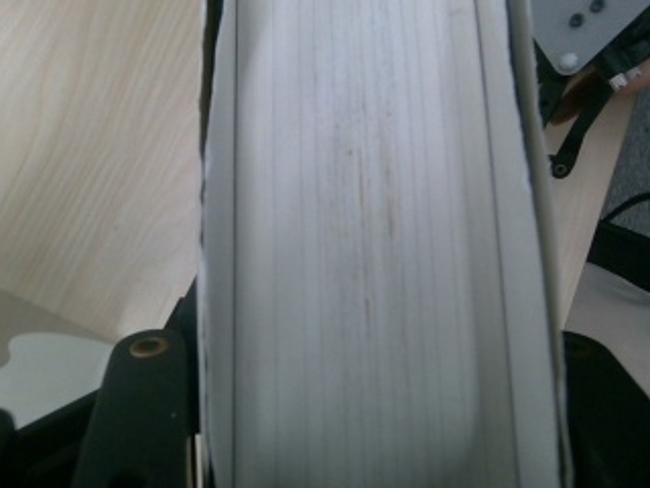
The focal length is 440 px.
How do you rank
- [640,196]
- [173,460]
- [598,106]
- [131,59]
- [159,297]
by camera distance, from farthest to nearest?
[640,196], [131,59], [159,297], [598,106], [173,460]

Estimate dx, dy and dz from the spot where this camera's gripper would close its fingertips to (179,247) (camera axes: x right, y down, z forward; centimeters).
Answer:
(-9.2, -0.6, 15.6)

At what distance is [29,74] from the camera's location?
0.280 metres

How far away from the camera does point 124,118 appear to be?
0.280m

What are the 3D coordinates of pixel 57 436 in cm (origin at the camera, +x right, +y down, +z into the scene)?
(-4.1, 2.9, 6.4)

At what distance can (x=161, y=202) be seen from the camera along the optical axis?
27.3 cm

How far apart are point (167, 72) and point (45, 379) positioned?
0.684ft

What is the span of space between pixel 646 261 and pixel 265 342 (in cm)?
52.1

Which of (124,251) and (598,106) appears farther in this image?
(124,251)

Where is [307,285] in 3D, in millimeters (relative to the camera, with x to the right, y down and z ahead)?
(-3, 6, 66)

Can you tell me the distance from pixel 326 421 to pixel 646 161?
1336 millimetres

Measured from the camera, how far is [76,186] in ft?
0.886

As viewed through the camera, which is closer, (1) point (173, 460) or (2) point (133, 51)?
(1) point (173, 460)

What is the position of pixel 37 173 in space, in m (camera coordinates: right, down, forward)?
(-0.185, -0.045, 0.269)

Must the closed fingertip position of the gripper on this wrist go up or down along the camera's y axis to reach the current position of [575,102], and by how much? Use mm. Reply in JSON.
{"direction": "up", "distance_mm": 81}

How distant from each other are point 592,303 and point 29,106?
0.418m

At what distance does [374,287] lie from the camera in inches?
2.59

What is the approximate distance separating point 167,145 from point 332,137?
0.787 ft

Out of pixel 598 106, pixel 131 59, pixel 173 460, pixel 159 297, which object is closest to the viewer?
pixel 173 460

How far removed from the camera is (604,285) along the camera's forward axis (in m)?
0.357

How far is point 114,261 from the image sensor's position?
26.4 cm

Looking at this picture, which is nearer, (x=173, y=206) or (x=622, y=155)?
(x=173, y=206)

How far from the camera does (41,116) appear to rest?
0.275 metres

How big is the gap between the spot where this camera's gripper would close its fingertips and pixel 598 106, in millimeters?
188

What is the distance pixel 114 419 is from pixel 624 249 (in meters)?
0.528

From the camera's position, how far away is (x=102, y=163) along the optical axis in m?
0.274

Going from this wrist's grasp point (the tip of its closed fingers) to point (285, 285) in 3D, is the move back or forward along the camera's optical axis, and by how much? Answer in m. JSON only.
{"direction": "back", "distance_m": 0.048}
